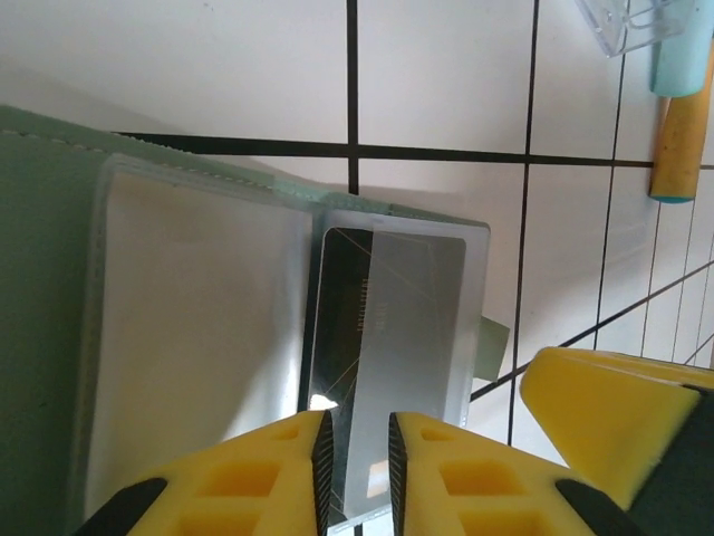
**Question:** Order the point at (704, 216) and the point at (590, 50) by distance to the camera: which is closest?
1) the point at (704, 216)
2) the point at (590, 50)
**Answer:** 2

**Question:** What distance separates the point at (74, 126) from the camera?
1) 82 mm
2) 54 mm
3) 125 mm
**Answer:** 1

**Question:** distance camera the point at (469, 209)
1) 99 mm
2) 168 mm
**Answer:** 2

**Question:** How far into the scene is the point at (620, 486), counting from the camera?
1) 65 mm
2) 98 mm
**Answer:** 2

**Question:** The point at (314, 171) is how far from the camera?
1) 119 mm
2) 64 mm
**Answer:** 1

